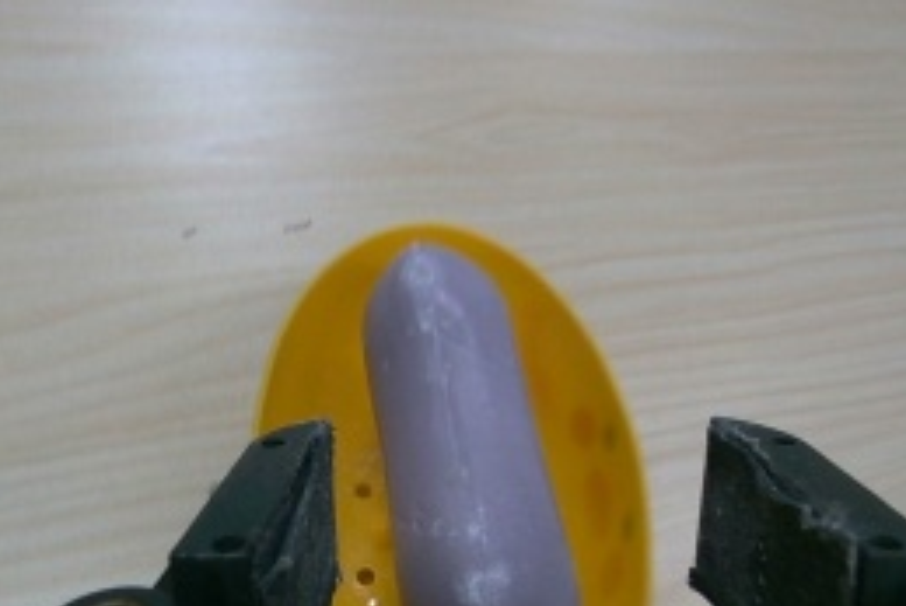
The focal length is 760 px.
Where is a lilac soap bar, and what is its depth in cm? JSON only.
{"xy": [459, 457], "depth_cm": 14.0}
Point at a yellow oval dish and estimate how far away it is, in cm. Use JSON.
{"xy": [603, 457], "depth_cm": 16.0}
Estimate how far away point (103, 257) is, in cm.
22.3
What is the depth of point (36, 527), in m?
0.180
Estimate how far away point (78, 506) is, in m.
0.184
